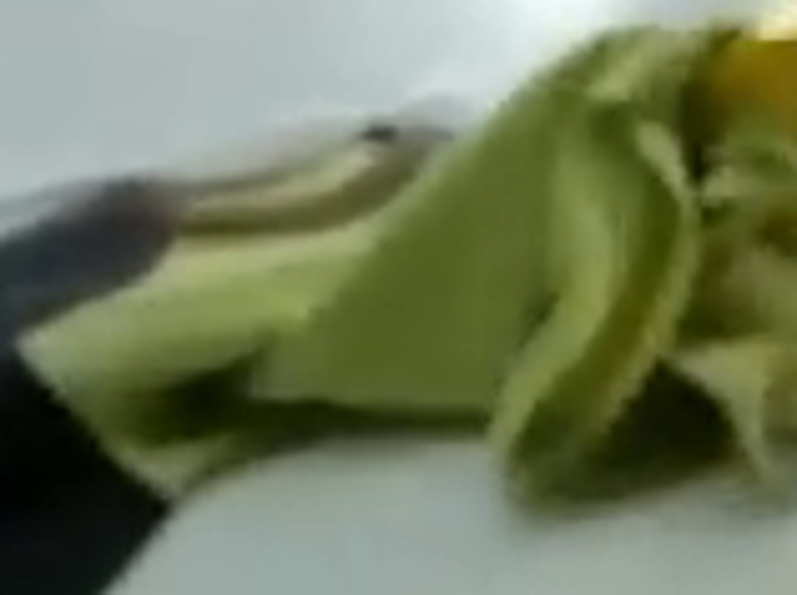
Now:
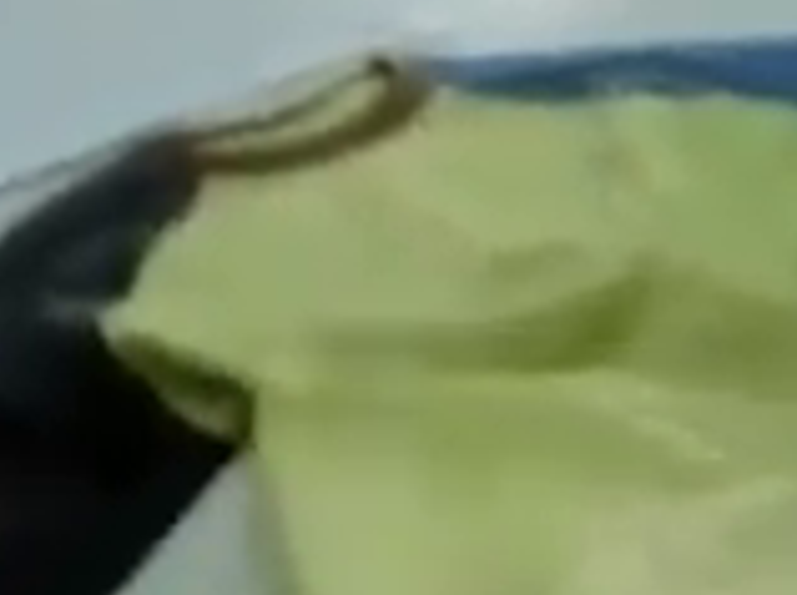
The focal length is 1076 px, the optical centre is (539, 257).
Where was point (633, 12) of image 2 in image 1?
hidden
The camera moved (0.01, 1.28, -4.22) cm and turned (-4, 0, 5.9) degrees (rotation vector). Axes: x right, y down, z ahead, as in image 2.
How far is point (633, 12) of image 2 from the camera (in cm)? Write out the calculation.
Match in image 1: hidden, so can't triangulate
Estimated depth ~ 58.4 cm
